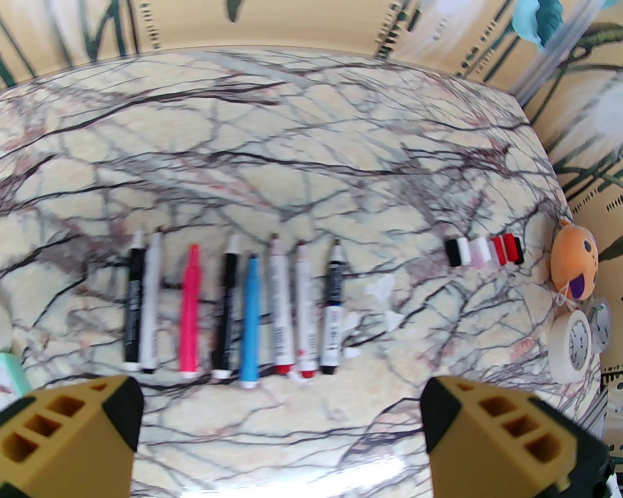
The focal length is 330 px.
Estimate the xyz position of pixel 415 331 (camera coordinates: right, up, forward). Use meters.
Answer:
(0.138, -0.096, 0.308)

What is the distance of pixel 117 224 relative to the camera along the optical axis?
297mm

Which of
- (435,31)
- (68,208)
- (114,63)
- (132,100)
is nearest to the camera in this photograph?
(68,208)

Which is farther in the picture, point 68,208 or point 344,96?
point 344,96

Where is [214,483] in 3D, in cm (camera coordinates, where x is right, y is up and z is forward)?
(-6.3, -22.2, 22.3)

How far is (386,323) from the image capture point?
307 mm

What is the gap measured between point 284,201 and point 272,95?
6.23 inches

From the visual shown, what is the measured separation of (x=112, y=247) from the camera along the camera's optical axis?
0.944 ft

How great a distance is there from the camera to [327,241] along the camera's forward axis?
328 millimetres

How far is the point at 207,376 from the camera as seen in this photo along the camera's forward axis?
0.858 ft

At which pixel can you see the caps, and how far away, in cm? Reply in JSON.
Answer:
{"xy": [484, 250], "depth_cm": 34.5}

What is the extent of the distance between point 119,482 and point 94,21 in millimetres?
528

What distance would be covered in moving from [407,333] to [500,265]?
18.1 centimetres

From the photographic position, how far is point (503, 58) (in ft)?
1.574

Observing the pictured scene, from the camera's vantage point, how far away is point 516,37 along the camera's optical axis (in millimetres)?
417

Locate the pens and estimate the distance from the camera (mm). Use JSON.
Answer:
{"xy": [226, 311], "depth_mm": 273}

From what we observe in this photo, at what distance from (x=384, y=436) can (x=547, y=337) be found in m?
0.305

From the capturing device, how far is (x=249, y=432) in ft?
0.814

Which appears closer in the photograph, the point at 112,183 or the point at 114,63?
the point at 112,183
